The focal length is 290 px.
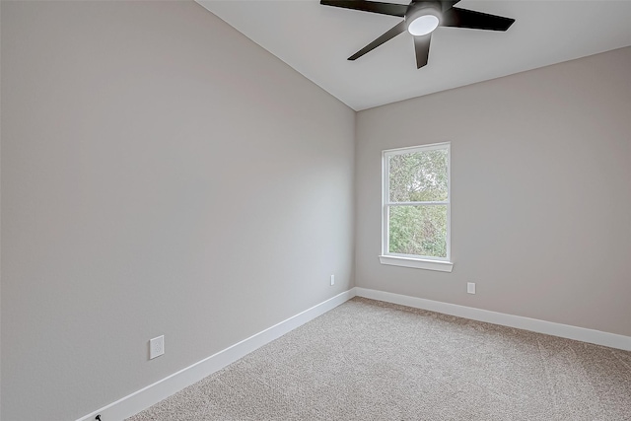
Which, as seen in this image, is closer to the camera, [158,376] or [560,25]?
[158,376]

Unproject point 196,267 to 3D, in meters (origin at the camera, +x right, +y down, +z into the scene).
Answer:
(-0.83, 0.40, 2.02)

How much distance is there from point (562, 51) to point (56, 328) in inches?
162

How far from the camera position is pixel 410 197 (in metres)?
3.67

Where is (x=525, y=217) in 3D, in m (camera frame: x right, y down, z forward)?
(2.11, 0.07, 2.89)

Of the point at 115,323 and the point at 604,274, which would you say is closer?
the point at 115,323

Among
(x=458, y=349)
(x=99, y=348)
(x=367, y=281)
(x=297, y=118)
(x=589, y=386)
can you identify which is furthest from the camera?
(x=367, y=281)

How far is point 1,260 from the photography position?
1235 mm

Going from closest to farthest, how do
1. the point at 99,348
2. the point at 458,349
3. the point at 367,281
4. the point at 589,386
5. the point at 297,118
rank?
the point at 99,348, the point at 589,386, the point at 458,349, the point at 297,118, the point at 367,281

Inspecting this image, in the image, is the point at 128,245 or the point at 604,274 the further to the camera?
the point at 604,274

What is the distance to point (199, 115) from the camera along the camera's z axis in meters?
2.03

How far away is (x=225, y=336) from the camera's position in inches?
87.3

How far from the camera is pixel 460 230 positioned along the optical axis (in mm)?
3250

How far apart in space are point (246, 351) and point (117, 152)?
176 centimetres

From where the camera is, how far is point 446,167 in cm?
341

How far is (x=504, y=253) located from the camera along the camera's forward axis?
3.00m

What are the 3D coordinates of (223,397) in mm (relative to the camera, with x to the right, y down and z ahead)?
(-586, 1190, 1823)

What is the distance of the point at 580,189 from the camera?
8.66 ft

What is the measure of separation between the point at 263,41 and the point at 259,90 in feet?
1.29

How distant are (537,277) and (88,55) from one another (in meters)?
3.92

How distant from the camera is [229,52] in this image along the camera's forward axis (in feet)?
7.35

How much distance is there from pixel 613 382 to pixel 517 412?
94cm

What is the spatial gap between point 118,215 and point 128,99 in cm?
67
